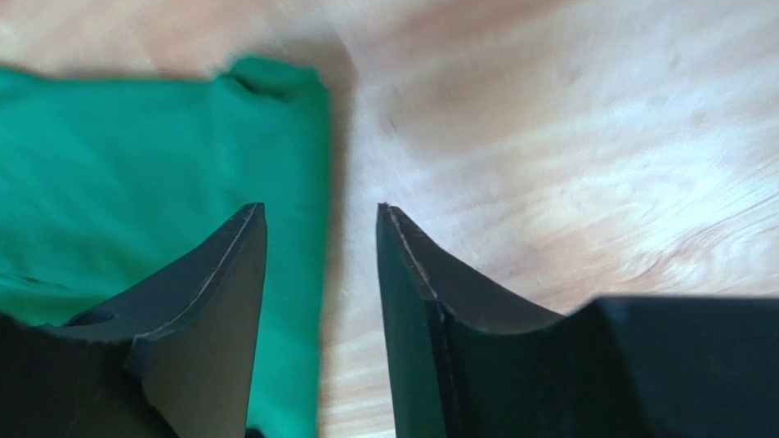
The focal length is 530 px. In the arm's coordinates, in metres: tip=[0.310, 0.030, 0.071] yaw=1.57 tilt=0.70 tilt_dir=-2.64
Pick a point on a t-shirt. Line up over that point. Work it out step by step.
T-shirt: at (51, 168)
Where the gripper would land: (377, 159)
Offset right in the image ≈ -0.162 m
Offset up in the image ≈ -0.019 m
Image right, in the arm's axes = (cos(yaw), sin(yaw)) = (cos(1.57), sin(1.57)) = (0.001, 1.000)
Image up, in the arm's axes = (-sin(yaw), cos(yaw)) = (-1.000, 0.001)
Move = offset right · image right + offset up · image up = -0.162 · (0.001, 1.000) + (-0.019) · (-1.000, 0.001) = (0.019, -0.162) m
Target = tip + move = (0.310, 0.030) + (0.019, -0.162) = (0.329, -0.132) m
Length of the move = √(0.019² + (-0.162)²) = 0.163 m
Lined up before moving (within 0.02 m)? 0.163 ≥ 0.02, so no
